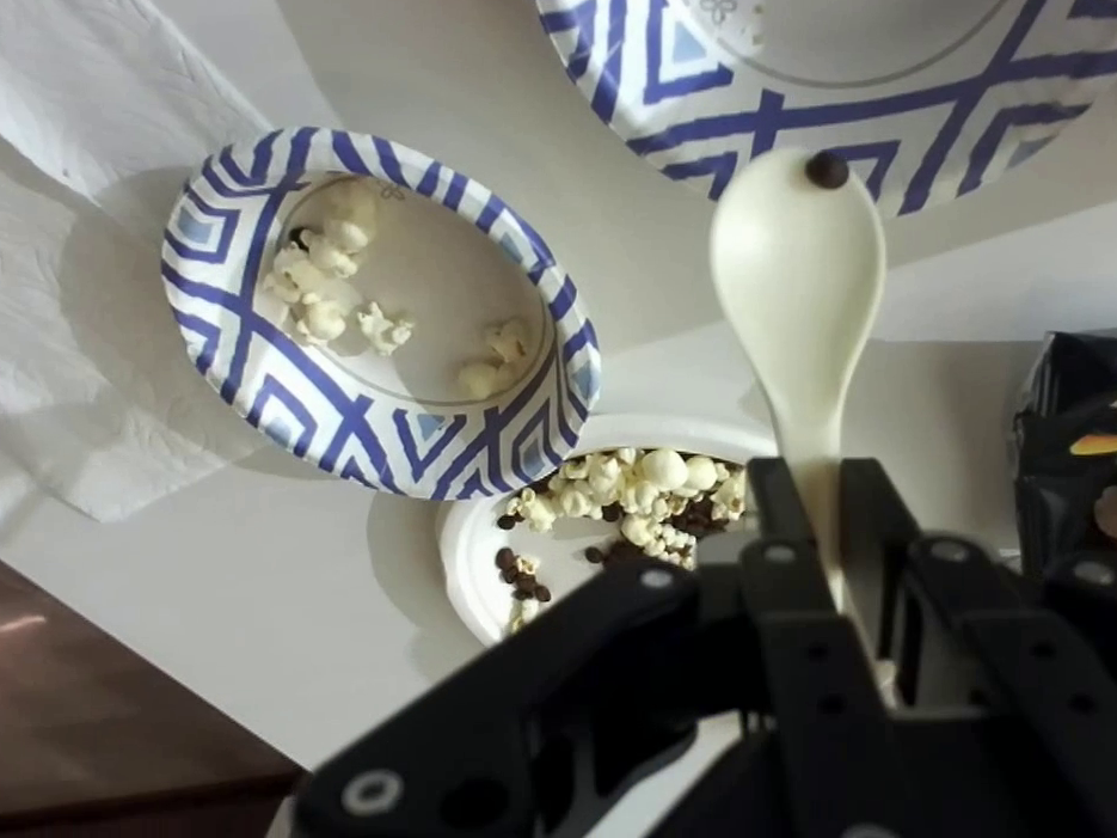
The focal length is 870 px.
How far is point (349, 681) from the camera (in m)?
0.546
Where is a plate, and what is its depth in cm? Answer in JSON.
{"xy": [366, 411], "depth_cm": 35.3}
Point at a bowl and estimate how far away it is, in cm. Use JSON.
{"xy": [472, 537], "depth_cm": 39.9}
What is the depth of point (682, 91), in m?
0.241
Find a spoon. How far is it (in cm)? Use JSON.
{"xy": [796, 232], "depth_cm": 17.3}
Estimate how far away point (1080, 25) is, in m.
0.206
